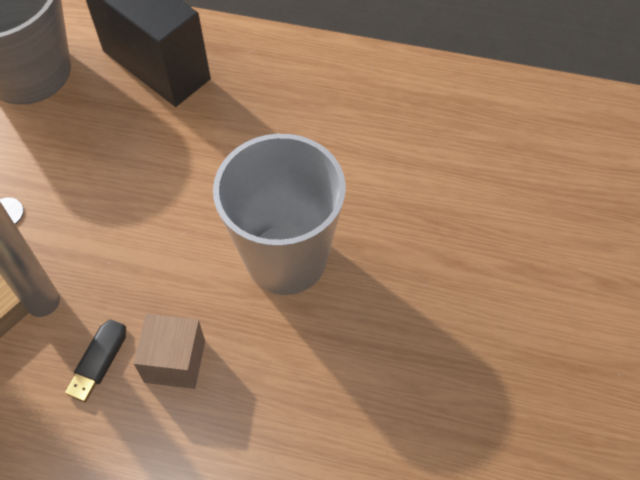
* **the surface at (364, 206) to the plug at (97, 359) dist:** 18.3 cm
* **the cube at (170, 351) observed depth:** 45.5 cm
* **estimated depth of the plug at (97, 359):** 47.6 cm
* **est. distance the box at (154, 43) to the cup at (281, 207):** 12.8 cm
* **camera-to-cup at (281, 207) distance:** 50.8 cm
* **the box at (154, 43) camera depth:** 52.3 cm
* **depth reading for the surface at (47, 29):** 52.7 cm
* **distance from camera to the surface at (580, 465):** 45.1 cm
